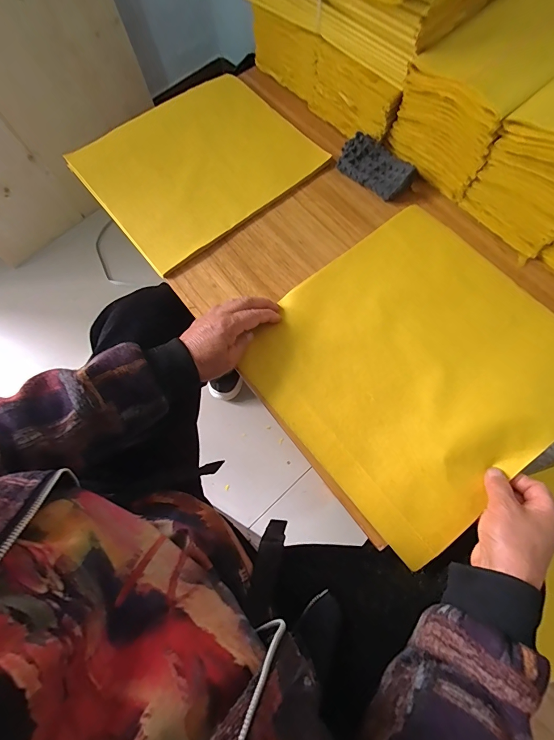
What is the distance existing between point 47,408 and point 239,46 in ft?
4.416

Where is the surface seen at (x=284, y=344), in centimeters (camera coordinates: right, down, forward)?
(0.9, -3.0, 42.8)

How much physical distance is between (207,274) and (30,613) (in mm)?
388

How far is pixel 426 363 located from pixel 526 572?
0.212 m

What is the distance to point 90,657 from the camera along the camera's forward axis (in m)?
0.185

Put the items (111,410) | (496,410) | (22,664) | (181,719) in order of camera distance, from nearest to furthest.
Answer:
(22,664)
(181,719)
(111,410)
(496,410)

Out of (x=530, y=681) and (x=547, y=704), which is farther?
(x=547, y=704)

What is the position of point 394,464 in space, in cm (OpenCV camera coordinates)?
(12.3, 9.9, 37.4)

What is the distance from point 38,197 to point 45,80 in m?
0.272

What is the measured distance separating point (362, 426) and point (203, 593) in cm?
22.2

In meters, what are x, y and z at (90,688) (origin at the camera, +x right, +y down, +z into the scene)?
(-0.091, 0.156, 0.175)

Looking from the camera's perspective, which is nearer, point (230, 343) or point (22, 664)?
point (22, 664)

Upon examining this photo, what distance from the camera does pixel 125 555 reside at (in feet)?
0.837

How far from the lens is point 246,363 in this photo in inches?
16.41

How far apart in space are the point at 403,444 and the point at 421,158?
387mm

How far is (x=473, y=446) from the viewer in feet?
1.219

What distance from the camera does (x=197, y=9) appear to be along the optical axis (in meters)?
1.019

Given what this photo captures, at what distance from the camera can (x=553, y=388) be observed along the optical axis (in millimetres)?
384

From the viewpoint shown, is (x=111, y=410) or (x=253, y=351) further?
(x=253, y=351)

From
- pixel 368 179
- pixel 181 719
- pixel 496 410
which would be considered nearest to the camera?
pixel 181 719

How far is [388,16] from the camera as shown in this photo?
412mm

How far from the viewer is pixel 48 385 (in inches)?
13.06

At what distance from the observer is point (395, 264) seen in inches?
17.83
